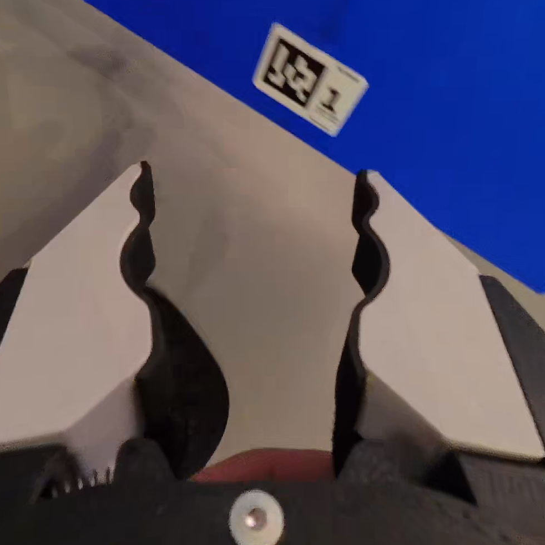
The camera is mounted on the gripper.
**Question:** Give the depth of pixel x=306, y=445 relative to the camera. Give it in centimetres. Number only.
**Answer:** 31.9

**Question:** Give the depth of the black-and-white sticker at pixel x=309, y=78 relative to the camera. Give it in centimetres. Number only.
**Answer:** 16.2

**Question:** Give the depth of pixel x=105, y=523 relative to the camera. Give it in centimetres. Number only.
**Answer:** 5.3

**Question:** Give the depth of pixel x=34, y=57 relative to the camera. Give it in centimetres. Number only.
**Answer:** 31.9

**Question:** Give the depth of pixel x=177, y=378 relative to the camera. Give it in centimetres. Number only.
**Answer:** 28.3

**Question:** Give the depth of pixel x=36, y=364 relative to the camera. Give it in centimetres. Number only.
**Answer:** 7.2

